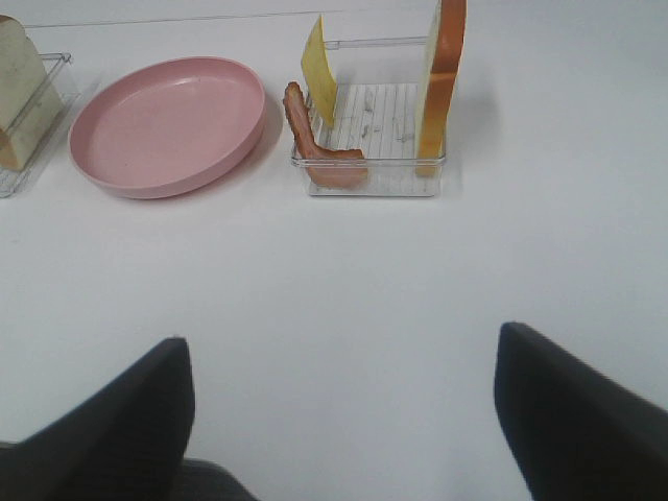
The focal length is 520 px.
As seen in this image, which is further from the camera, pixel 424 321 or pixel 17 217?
pixel 17 217

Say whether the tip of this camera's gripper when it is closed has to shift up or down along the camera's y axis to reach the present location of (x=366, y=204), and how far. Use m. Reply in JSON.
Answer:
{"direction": "up", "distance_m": 0.064}

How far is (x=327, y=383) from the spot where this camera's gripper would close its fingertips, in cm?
25.8

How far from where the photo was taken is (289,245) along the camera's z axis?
0.45m

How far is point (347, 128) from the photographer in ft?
1.78

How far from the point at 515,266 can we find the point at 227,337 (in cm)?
22.9

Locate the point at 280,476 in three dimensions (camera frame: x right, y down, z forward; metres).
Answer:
(-0.033, 0.153, 0.329)

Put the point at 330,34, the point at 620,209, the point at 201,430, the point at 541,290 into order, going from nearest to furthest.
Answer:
the point at 201,430 → the point at 541,290 → the point at 620,209 → the point at 330,34

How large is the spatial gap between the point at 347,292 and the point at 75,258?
0.815ft

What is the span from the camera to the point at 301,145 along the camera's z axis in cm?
45.5

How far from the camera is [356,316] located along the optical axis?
396 mm

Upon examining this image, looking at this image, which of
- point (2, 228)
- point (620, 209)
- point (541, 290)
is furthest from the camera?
point (2, 228)

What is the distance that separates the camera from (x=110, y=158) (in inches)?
21.40

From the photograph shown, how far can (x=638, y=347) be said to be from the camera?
35.5 cm

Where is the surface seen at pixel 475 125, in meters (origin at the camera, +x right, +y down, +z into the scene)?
(0.141, -0.105, 0.521)

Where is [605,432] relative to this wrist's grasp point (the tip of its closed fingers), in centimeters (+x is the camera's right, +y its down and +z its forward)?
(3.4, -1.0, -4.0)

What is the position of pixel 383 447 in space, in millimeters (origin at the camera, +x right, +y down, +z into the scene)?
(32, 137, 333)

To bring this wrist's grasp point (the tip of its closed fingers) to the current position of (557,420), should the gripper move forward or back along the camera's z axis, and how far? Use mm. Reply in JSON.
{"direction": "back", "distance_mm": 25}

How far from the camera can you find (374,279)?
16.41 inches

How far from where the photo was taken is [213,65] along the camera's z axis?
1.964ft

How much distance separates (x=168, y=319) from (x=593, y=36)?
544 mm

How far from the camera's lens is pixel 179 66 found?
23.94 inches

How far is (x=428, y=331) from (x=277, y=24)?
48.7 centimetres

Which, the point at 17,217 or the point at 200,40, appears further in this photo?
the point at 200,40

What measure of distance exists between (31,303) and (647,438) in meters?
0.47

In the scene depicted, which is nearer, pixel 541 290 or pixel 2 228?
pixel 541 290

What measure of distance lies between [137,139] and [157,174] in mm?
66
